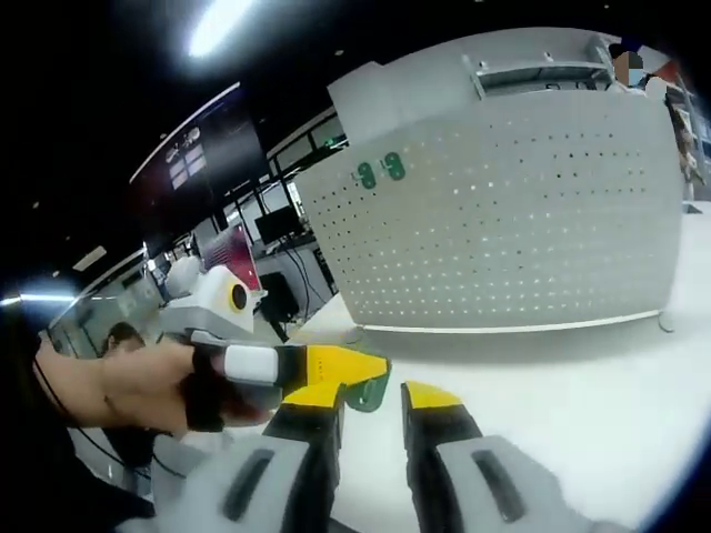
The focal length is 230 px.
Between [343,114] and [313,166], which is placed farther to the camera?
[343,114]

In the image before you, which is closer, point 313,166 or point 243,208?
point 313,166

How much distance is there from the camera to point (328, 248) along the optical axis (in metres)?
0.476

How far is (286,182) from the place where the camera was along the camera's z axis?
4367mm

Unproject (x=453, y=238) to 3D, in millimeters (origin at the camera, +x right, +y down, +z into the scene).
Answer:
(127, -52, 337)

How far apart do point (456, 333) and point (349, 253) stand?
25.7 centimetres

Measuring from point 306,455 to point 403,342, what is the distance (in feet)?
1.363

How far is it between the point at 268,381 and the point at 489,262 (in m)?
0.328

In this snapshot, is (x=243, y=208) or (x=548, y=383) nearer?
(x=548, y=383)

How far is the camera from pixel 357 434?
0.938 feet

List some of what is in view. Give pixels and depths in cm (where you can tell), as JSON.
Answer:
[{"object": "thin green hook assembly", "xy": [369, 393], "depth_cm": 12.1}, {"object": "white table", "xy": [578, 389]}, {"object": "white perforated mounting plate", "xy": [500, 221], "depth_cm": 28.9}]

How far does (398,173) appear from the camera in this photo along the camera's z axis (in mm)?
329

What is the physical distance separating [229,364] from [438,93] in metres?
2.943

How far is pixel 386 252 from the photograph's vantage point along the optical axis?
41.1 centimetres

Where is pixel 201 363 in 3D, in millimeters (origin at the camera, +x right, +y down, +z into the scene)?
(-112, 60, 118)

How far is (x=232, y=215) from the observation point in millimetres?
4909

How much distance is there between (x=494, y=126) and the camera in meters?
0.228

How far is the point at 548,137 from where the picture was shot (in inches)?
7.73
